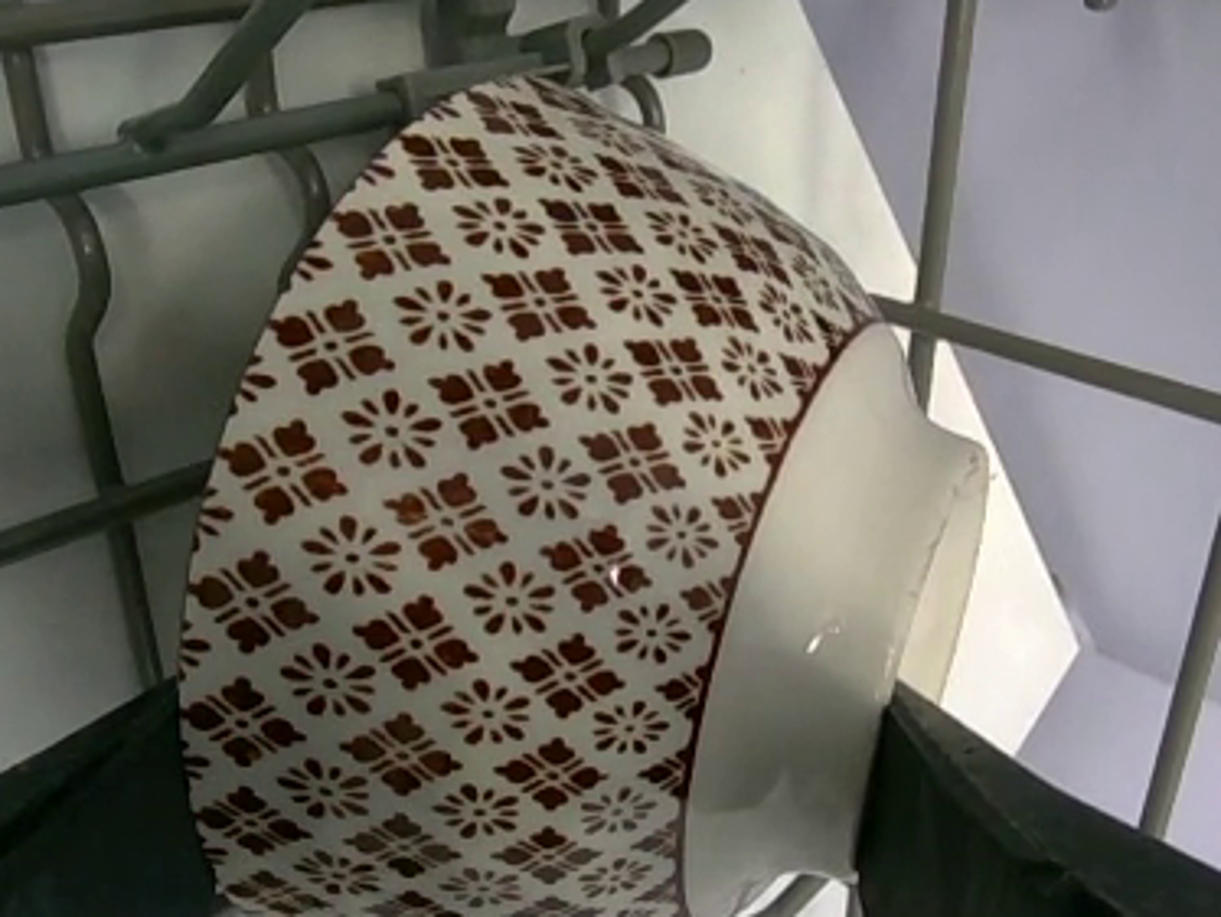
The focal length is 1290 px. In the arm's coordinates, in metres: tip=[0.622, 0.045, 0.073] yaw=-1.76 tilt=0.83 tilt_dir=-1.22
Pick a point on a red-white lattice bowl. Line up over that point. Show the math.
Red-white lattice bowl: pixel (589, 513)
Where the gripper would land: (534, 697)
Offset right in the picture ≈ -0.013 m (as if seen from straight overhead; perspective puts the point's pixel right of the landing spot)
Offset up in the picture ≈ 0.038 m
Picture right, in the arm's axes = (cos(yaw), sin(yaw)) = (cos(-1.76), sin(-1.76)) = (-0.188, -0.982)
Picture up, in the arm's axes = (-sin(yaw), cos(yaw)) = (0.982, -0.188)
Move = offset right * picture right + offset up * picture up = -0.013 * (-0.188, -0.982) + 0.038 * (0.982, -0.188) = (0.040, 0.006) m
Goal = tip + move = (0.622, 0.045) + (0.040, 0.006) = (0.662, 0.051) m
Length of the move = sqrt(0.040^2 + 0.006^2) = 0.040 m
Lined up before moving (within 0.02 m)? 0.040 >= 0.02, so no
